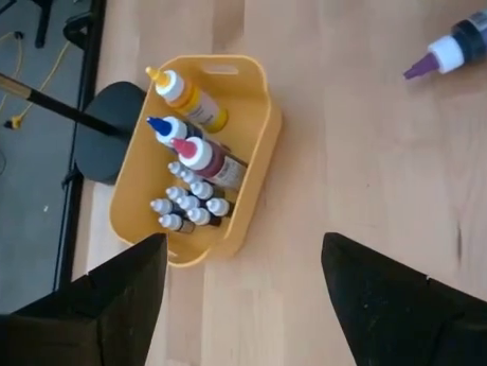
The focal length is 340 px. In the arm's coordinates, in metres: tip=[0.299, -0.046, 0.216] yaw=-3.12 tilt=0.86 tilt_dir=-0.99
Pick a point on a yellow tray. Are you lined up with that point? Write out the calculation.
Yellow tray: at (228, 75)
Where the gripper would land if it went straight down: (367, 294)
Error right in the image: about -0.094 m
Error up in the image: about 0.219 m
Image right, in the arm's axes = (cos(yaw), sin(yaw)) = (cos(-3.12), sin(-3.12)) = (-1.000, -0.022)
Image up, in the arm's axes = (-sin(yaw), cos(yaw)) = (0.022, -1.000)
Move = error right * image right + error up * image up = -0.094 * (-1.000, -0.022) + 0.219 * (0.022, -1.000) = (0.099, -0.217) m
Goal = tip + move = (0.299, -0.046) + (0.099, -0.217) = (0.398, -0.263) m
Distance to move = sqrt(0.099^2 + (-0.217)^2) = 0.239 m
Lined up (within 0.02 m)? 0.239 >= 0.02, so no
